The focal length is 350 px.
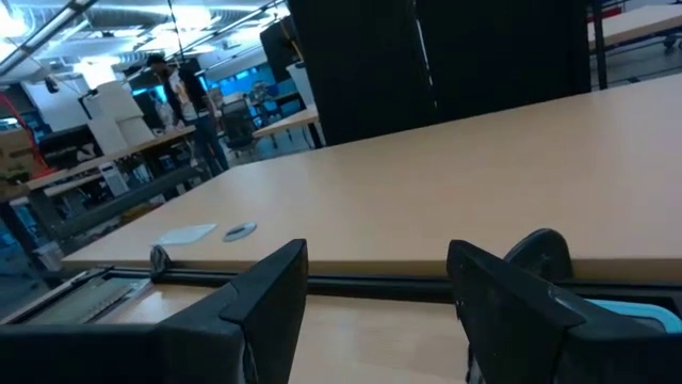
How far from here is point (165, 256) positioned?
2.190 feet

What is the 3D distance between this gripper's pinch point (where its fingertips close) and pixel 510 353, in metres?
0.047

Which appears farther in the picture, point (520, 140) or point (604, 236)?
point (520, 140)

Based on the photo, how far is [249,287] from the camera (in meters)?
0.073

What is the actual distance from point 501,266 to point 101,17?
5938mm

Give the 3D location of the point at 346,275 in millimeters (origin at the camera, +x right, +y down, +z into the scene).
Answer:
(3, 98, 423)

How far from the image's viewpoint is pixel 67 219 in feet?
7.396

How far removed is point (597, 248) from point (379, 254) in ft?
0.815

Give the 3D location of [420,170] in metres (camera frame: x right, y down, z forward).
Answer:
(0.168, -0.055, 0.765)

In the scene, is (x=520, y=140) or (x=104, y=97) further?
(x=104, y=97)

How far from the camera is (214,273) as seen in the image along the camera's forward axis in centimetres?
54.8

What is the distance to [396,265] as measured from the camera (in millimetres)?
449

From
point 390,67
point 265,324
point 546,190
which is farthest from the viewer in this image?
point 390,67

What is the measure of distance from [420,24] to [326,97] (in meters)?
0.472

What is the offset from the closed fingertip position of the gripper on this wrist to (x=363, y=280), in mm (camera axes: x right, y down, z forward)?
(12, 79, 291)

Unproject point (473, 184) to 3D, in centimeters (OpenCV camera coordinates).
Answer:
(22.6, -1.9, 60.6)

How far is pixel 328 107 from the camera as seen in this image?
4.836 ft

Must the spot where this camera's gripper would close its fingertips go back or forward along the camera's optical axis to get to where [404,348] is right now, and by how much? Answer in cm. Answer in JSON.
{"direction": "forward", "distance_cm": 17.0}

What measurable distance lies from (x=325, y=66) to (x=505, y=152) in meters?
0.925

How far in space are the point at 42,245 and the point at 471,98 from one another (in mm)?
3002

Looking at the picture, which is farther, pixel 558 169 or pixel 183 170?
pixel 183 170

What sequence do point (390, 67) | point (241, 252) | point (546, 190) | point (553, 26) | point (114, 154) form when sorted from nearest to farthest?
point (546, 190)
point (241, 252)
point (553, 26)
point (390, 67)
point (114, 154)

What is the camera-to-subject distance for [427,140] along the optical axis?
99.2cm

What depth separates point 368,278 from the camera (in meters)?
0.400

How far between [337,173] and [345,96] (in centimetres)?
57.8

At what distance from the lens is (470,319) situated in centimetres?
9.1

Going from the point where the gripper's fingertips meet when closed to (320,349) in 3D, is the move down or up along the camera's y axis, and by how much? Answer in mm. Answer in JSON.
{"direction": "down", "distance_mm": 120}
